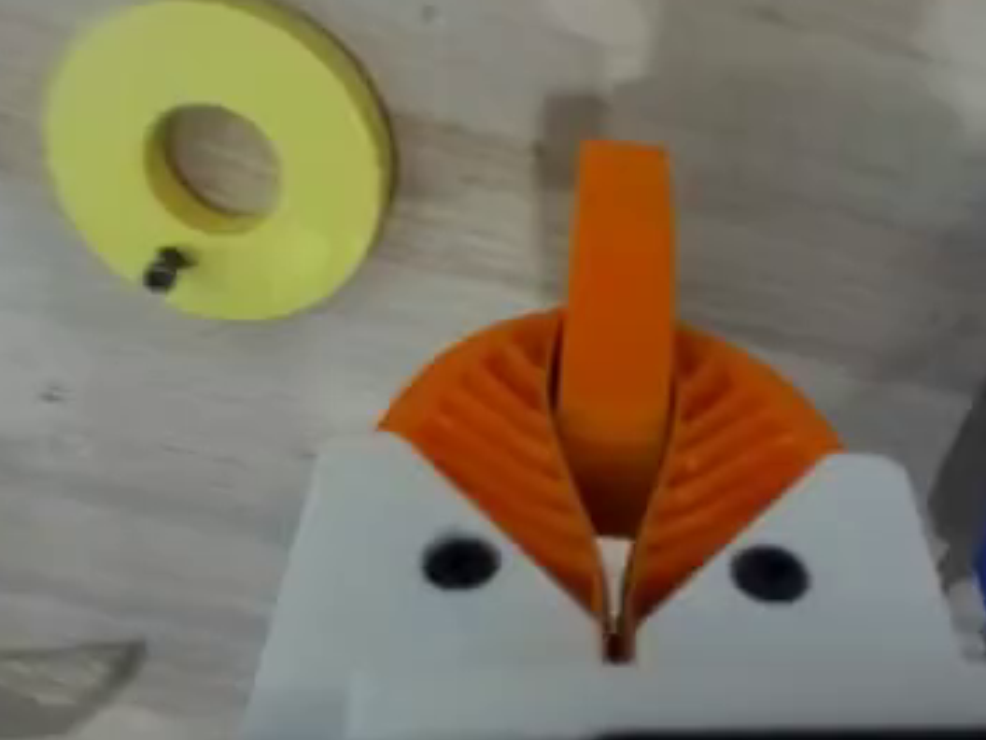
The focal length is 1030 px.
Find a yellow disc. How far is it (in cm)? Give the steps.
Pixel: (217, 49)
Opposite edges: (46, 155), (390, 155)
Apparent size = 390 - 46 = 344 px
Actual size: about 9.1 cm
Distance from the camera = focal length * actual size / apparent size = 1030 * 9.1 / 344 = 27.2 cm
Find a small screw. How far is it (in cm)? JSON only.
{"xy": [172, 259], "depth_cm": 27.8}
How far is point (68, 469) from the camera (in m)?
0.34
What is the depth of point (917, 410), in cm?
31.8
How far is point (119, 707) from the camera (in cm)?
39.1
